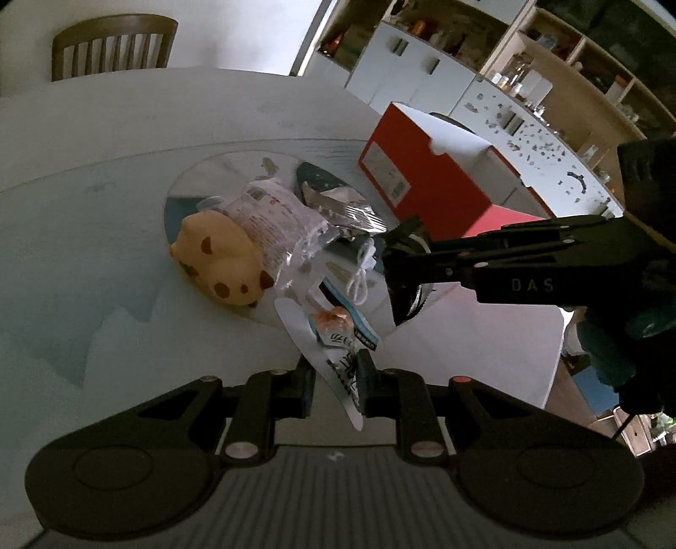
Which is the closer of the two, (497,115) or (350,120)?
(350,120)

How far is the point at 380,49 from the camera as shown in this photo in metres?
2.096

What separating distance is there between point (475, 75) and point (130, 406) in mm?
2403

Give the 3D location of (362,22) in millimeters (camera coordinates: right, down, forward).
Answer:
(267, -2431, 2203)

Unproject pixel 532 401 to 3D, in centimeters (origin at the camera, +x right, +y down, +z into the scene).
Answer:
(24.2, 14.4, 31.1)

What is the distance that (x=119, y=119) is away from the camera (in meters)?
0.306

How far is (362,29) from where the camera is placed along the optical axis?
2132mm

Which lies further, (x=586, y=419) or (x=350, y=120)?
(x=586, y=419)

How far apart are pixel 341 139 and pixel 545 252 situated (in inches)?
16.94

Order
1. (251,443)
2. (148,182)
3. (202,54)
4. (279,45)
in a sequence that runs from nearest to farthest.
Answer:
(251,443)
(148,182)
(202,54)
(279,45)

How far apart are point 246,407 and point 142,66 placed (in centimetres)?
126.0

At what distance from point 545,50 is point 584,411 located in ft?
8.278

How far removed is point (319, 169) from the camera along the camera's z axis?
1.315 ft

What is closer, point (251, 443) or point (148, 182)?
point (251, 443)

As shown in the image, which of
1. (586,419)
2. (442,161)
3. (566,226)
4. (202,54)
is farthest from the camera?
(586,419)

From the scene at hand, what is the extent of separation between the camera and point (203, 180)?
30.1cm

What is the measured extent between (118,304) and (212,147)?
0.235 m

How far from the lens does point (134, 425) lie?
2.38 inches

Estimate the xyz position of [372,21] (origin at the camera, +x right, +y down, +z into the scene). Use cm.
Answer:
(34.9, -237.7, 213.5)

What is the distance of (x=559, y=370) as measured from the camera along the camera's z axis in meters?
1.745

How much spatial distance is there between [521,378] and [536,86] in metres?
2.321

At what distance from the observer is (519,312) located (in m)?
0.411

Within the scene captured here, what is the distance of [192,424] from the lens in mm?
67
